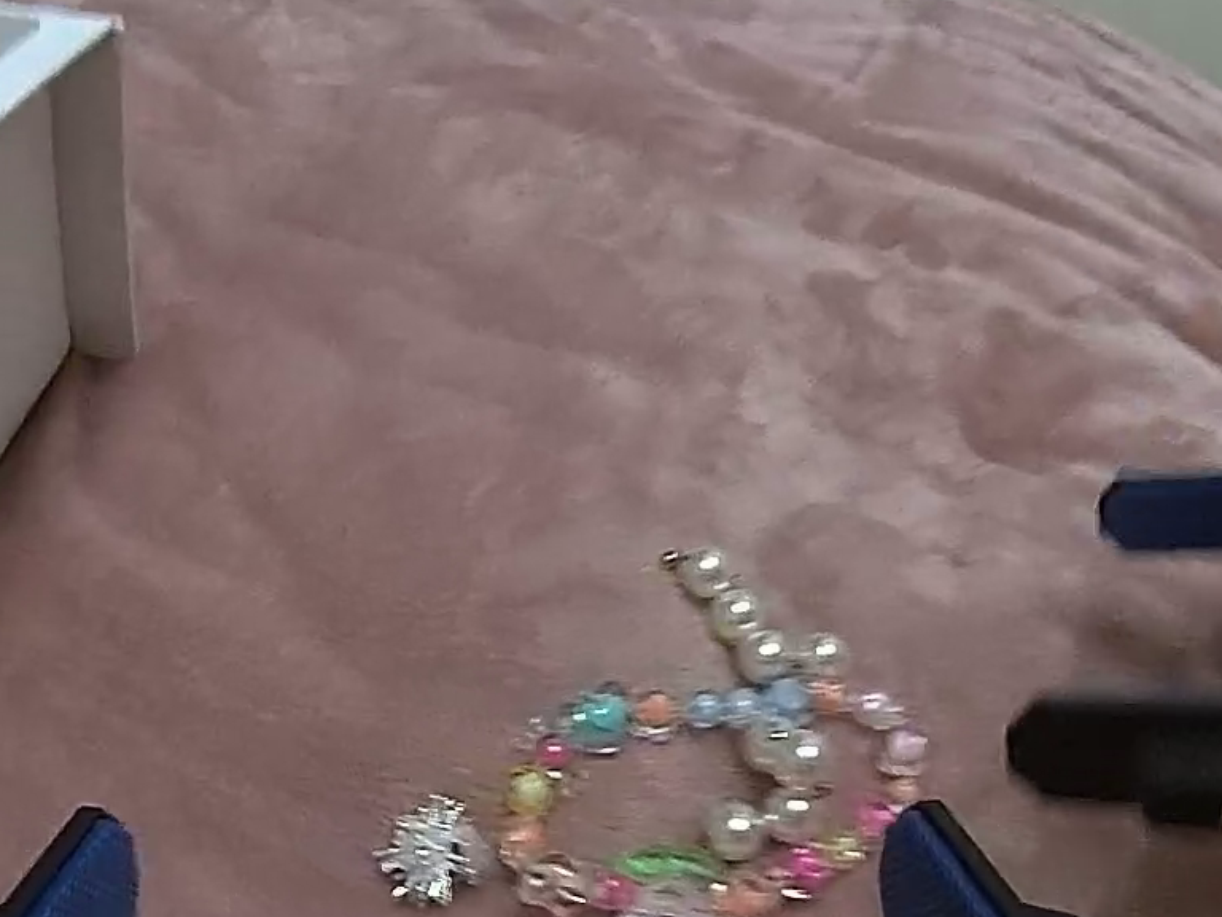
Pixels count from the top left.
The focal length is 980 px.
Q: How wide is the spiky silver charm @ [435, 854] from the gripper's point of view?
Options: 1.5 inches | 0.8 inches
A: 0.8 inches
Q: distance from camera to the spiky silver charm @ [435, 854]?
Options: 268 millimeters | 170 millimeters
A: 170 millimeters
